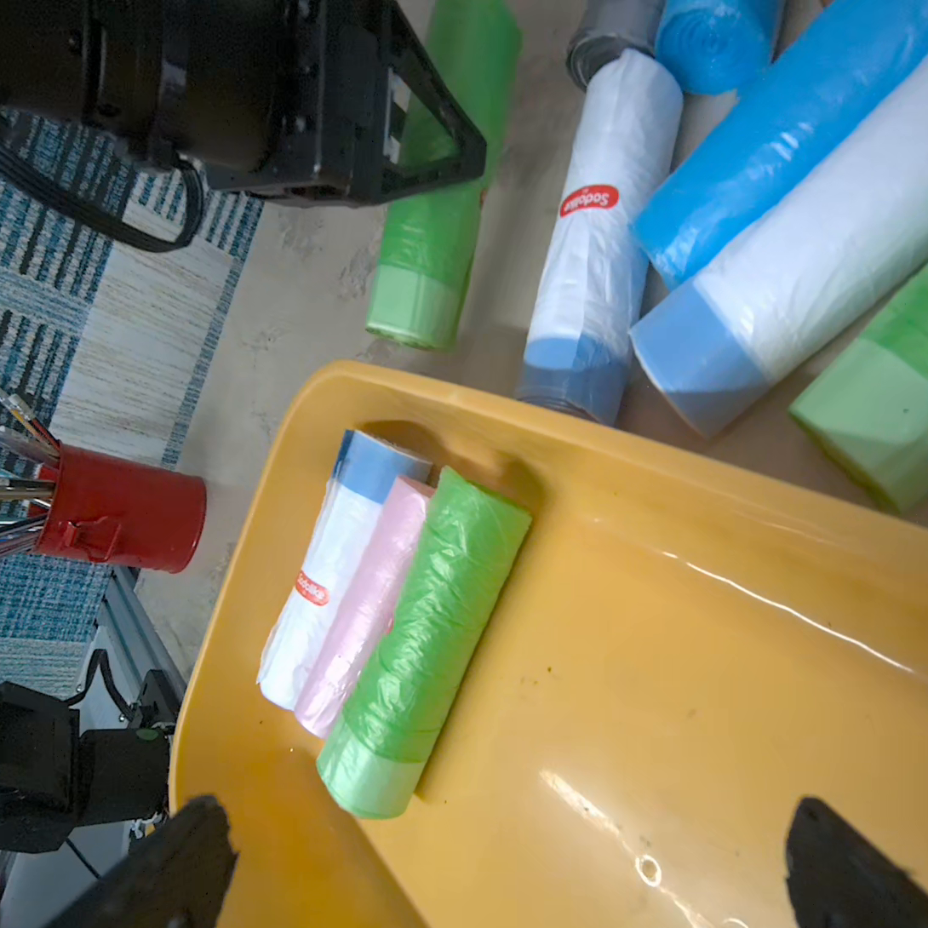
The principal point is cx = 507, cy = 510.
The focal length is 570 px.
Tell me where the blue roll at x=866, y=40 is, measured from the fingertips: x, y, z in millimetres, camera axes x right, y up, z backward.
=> (113, 188, -85)
